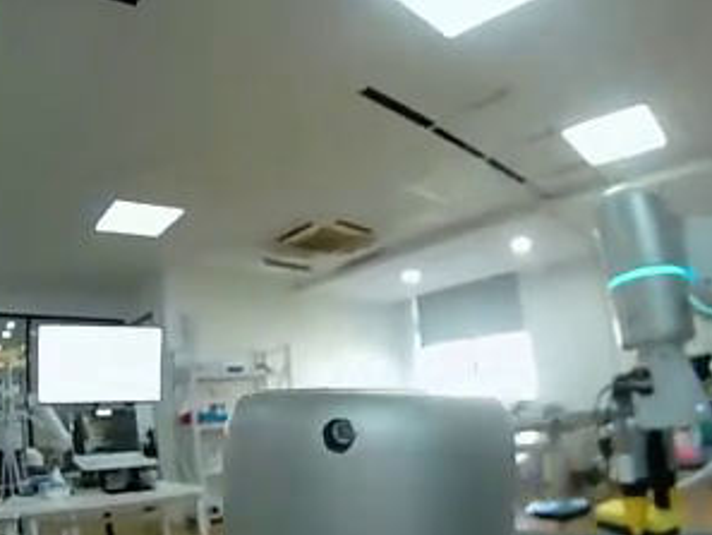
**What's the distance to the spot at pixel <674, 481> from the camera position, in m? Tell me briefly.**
0.49m, roughly.

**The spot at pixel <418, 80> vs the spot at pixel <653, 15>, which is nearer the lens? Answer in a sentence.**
The spot at pixel <653, 15> is closer.

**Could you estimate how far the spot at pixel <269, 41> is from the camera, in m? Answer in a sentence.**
The camera is 2.17m from the spot at pixel <269, 41>.

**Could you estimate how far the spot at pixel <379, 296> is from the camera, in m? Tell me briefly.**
Close to 6.23m.

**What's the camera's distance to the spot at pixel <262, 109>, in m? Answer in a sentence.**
The spot at pixel <262, 109> sits about 2.69m away.

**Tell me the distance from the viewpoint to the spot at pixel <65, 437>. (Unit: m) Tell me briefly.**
2.48m from the camera.

